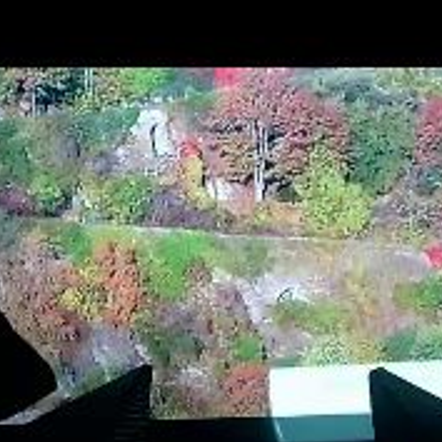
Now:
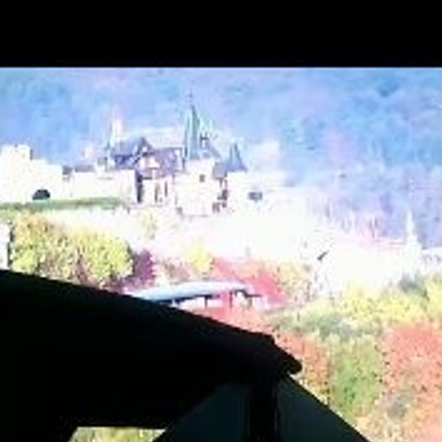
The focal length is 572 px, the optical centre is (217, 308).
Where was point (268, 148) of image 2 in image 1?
out of view
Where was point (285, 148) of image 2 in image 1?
out of view
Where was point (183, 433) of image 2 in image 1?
on the gripper
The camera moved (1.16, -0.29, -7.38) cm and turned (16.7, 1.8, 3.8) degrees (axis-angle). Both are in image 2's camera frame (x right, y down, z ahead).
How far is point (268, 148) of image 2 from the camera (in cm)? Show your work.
Match in image 1: out of view, so can't triangulate
Estimated depth ~ 51.2 cm
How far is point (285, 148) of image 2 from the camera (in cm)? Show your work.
Match in image 1: out of view, so can't triangulate
Estimated depth ~ 51.3 cm
